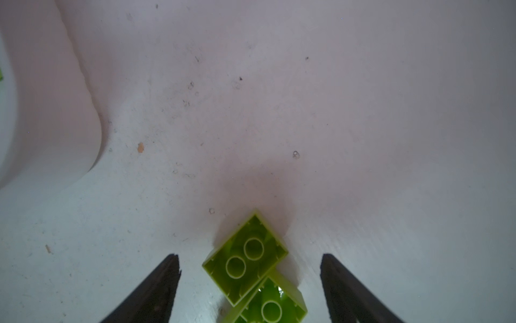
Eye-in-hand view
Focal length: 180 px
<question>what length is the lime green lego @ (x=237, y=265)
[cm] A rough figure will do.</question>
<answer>5 cm</answer>
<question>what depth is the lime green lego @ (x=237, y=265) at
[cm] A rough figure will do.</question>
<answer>12 cm</answer>
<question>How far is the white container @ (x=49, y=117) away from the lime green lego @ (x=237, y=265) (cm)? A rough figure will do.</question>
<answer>14 cm</answer>
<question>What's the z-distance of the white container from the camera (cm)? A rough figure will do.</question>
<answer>10 cm</answer>
